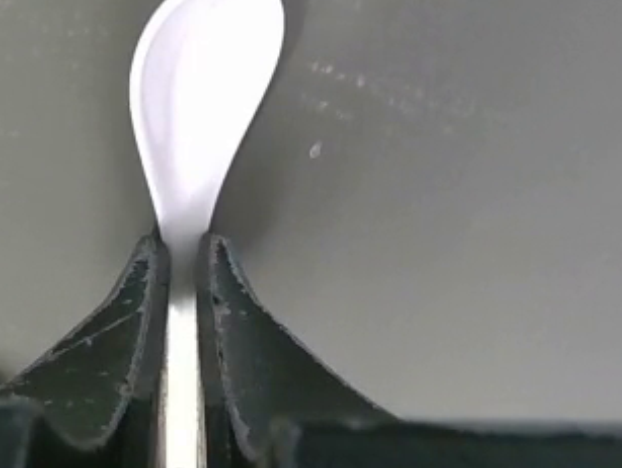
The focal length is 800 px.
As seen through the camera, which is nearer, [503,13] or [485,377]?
[503,13]

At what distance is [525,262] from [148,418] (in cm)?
10.8

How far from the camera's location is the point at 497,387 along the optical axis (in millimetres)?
182

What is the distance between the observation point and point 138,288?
113 mm

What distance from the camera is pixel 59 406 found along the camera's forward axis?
0.074m

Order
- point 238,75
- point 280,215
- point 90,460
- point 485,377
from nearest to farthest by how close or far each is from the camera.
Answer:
point 90,460, point 238,75, point 280,215, point 485,377

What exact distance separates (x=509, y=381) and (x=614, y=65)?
74 mm

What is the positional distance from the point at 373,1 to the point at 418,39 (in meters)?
0.011

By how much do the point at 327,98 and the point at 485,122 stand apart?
0.094 ft

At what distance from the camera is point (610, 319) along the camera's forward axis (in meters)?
0.175

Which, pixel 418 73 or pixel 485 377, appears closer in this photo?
pixel 418 73

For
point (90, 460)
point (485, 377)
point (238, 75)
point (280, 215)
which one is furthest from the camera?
point (485, 377)

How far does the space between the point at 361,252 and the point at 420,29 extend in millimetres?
45

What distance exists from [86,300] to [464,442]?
13.0cm

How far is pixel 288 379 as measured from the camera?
0.086 meters

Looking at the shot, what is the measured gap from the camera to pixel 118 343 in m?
0.094

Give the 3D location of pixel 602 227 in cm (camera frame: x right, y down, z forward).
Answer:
(5.5, -0.2, 16.1)

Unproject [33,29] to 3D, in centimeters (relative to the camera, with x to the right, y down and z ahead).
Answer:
(-4.5, -3.3, 12.2)

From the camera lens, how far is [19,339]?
0.519 feet

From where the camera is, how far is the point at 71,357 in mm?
88

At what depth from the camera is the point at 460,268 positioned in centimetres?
16.2

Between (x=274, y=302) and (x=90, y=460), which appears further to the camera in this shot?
(x=274, y=302)

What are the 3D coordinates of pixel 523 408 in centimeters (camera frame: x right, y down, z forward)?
(4.6, 3.8, 18.7)
